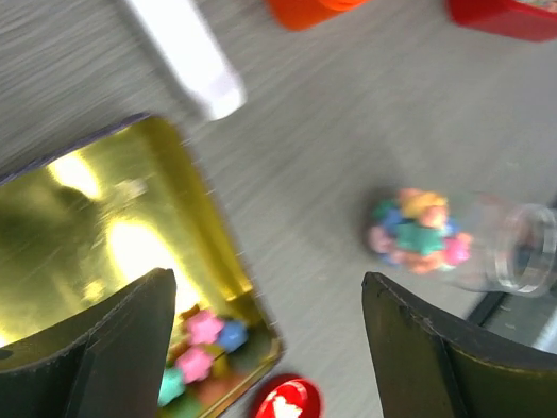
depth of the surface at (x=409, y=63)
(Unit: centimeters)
roughly 37.0 centimeters
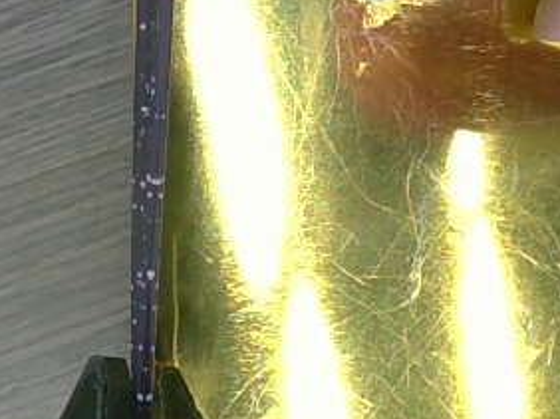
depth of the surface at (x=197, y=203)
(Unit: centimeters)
roughly 18.4 centimeters
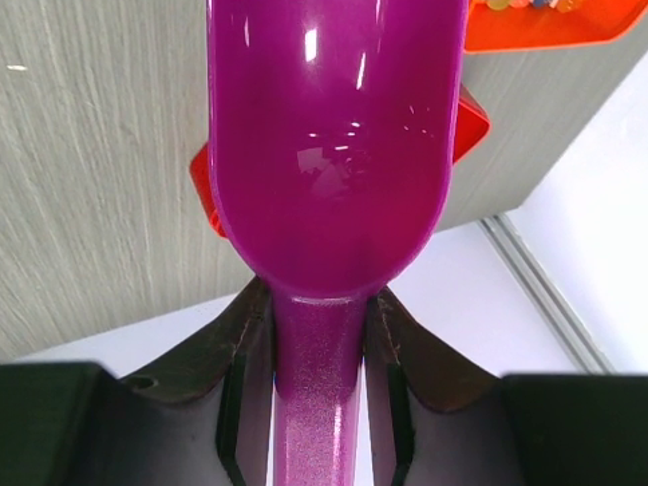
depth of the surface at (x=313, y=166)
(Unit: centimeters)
roughly 12.0 centimeters
